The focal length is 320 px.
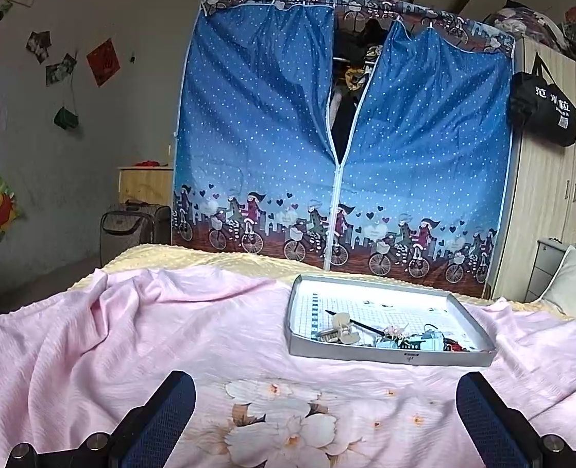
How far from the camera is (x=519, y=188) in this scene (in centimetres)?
120.1

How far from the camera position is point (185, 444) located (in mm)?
202

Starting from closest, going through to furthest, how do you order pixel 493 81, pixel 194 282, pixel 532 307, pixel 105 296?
pixel 105 296
pixel 194 282
pixel 532 307
pixel 493 81

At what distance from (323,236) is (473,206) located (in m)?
0.673

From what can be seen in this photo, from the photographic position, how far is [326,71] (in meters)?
1.254

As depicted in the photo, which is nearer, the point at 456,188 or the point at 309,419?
the point at 309,419

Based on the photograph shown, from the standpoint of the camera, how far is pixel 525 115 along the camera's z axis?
1024 millimetres

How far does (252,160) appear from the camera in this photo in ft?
4.394

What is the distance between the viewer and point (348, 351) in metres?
0.420

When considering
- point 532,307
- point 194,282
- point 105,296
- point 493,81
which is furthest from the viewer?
point 493,81

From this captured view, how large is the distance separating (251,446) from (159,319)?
0.869 feet

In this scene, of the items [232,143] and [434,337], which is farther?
[232,143]

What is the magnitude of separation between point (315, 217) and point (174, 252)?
67.0 cm

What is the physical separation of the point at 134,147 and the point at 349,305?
2733 mm

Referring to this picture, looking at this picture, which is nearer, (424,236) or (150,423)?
(150,423)

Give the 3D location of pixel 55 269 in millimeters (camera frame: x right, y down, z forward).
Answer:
(-1739, 178, 1876)

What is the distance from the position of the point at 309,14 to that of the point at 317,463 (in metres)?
1.581

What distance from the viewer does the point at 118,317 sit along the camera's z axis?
0.378 m

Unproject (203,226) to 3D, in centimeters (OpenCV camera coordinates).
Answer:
(-39.1, -4.2, 143.0)

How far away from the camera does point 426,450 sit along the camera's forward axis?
0.221 m

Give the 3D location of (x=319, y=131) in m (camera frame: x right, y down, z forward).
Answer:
(0.123, -0.433, 1.273)

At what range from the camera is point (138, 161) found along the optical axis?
104.07 inches

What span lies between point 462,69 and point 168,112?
2366 mm
